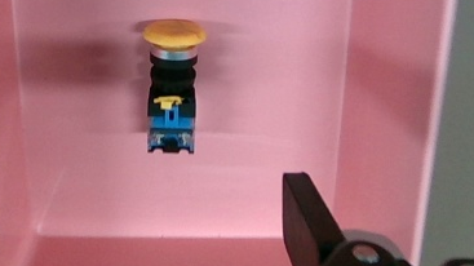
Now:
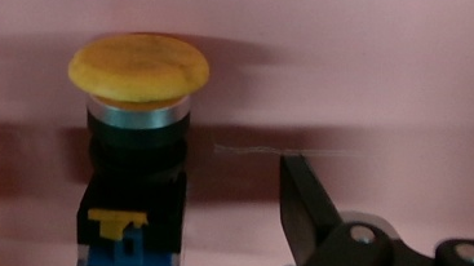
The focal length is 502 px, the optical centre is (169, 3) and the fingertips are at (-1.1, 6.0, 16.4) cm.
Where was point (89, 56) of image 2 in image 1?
[151, 25]
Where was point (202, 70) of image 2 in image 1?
[203, 34]
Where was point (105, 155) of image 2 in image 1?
[158, 72]
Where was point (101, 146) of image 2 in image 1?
[157, 68]
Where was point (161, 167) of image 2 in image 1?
[187, 76]
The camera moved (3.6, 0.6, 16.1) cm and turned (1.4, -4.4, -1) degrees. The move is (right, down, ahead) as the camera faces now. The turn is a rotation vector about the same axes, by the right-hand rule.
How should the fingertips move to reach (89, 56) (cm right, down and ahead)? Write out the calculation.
In image 1: (151, 25)
Lens distortion: small
With the camera's turn undone = (151, 25) rotated by (-1.4, 4.4, 1) degrees = (189, 37)
Parallax in x = 189 − 89 = 100 px
Pixels from centre = 189 − 169 = 20 px
Depth = (focal length × move right − pixels from centre × move ahead) ÷ parallax = (502 × 3.6 − 20 × 16.1) ÷ 100 = (1807.2 − 322) ÷ 100 = 1485.2 ÷ 100 = 14.9 cm
Right of the camera = (x − centre x) × depth ÷ focal length = (89 − 169) × 14.9 ÷ 502 = -2.4 cm
Down from the camera = (y − centre y) × depth ÷ focal length = (56 − 3) × 14.9 ÷ 502 = 1.6 cm
Offset = (right, down, depth) − fingertips = (-2.4, 1.6, 14.9) − (-1.1, 6.0, 16.4) = (-1.3, -4.4, -1.5) cm
Between the fingers? no
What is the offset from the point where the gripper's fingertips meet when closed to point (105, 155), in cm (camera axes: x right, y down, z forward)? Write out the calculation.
In image 1: (158, 72)
Lens distortion: small
With the camera's turn undone = (158, 72) rotated by (-1.4, 4.4, 1) degrees = (195, 85)
Parallax in x = 195 − 105 = 90 px
Pixels from centre = 195 − 169 = 26 px
Depth = (focal length × move right − pixels from centre × move ahead) ÷ parallax = (502 × 3.6 − 26 × 16.1) ÷ 90 = (1807.2 − 418.6) ÷ 90 = 1388.6 ÷ 90 = 15.4 cm
Right of the camera = (x − centre x) × depth ÷ focal length = (105 − 169) × 15.4 ÷ 502 = -2.0 cm
Down from the camera = (y − centre y) × depth ÷ focal length = (155 − 3) × 15.4 ÷ 502 = 4.7 cm
Offset = (right, down, depth) − fingertips = (-2.0, 4.7, 15.4) − (-1.1, 6.0, 16.4) = (-0.9, -1.3, -1.0) cm
Between the fingers? maybe
